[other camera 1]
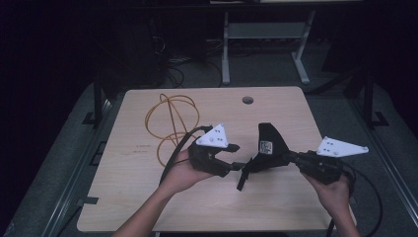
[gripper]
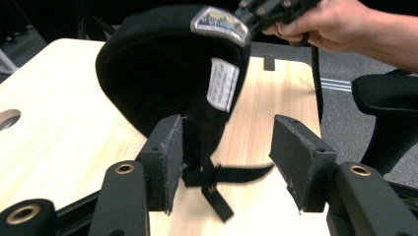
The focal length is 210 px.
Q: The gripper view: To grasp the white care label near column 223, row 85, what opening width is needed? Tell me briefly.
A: 2.3 centimeters
